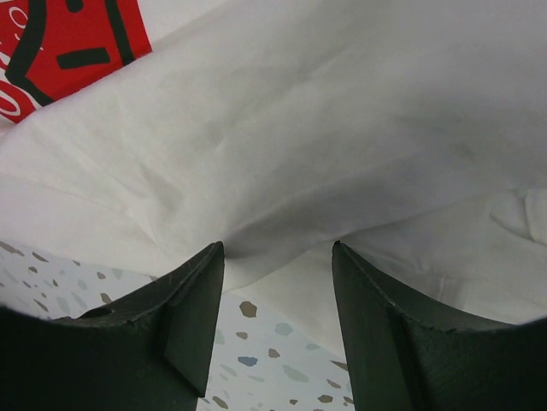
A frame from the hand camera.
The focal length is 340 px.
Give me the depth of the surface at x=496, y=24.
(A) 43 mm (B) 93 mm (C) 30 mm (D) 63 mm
B
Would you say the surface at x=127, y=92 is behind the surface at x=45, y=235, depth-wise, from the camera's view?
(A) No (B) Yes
A
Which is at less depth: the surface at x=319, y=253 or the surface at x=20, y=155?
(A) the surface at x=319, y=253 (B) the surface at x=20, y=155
A
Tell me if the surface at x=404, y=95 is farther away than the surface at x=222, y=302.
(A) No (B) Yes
A
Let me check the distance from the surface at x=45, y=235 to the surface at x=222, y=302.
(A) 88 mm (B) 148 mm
B
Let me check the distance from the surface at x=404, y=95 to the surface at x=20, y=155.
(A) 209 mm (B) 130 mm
A
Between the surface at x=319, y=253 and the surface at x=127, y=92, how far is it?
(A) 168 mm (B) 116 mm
B
